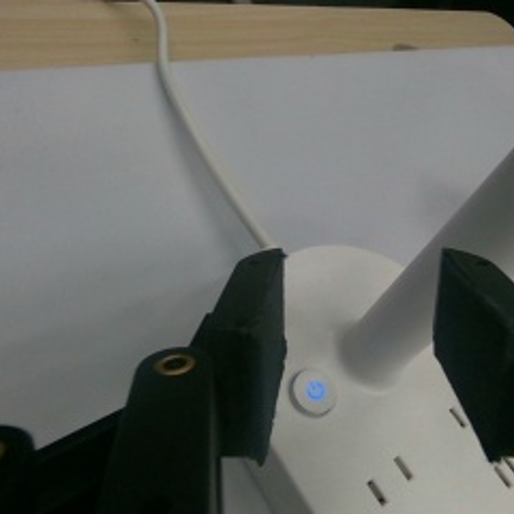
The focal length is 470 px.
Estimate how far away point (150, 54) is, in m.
0.30
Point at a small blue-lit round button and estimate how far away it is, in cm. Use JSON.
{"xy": [311, 384], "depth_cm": 15.5}
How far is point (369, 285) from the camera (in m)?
0.19
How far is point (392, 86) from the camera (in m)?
0.35
